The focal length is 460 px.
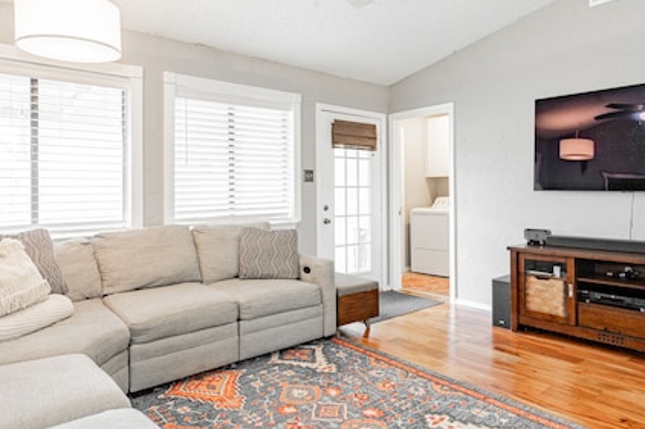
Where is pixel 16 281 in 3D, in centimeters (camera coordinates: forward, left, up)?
(244, 158, -34)

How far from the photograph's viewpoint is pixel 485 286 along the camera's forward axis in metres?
4.44

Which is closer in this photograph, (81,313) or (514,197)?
(81,313)

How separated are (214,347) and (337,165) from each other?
8.22 feet

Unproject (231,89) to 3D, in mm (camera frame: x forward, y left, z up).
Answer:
(4064, 808, 1126)

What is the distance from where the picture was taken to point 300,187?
4550 millimetres

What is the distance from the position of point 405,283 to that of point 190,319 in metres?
3.41

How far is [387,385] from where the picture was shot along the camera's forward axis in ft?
9.08

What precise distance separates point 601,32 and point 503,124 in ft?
3.44

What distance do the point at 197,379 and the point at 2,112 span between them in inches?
85.8

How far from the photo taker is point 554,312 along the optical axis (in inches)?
140

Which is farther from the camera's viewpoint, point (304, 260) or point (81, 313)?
point (304, 260)

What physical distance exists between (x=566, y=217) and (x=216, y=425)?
314 cm

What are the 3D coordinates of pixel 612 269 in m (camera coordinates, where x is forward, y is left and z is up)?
(3.34, -2.13, -0.40)

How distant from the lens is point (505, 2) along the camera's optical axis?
12.2ft

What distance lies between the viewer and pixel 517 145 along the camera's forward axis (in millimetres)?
4093

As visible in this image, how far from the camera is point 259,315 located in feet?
10.3

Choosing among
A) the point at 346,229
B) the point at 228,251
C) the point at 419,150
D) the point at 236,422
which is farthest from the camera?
the point at 419,150

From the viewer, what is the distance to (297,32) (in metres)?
3.83

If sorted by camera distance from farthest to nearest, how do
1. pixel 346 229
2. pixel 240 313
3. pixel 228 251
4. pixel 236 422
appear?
pixel 346 229
pixel 228 251
pixel 240 313
pixel 236 422

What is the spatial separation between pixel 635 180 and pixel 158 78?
12.3 ft

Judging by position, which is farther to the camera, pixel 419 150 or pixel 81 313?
pixel 419 150

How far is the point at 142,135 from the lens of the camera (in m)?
3.60
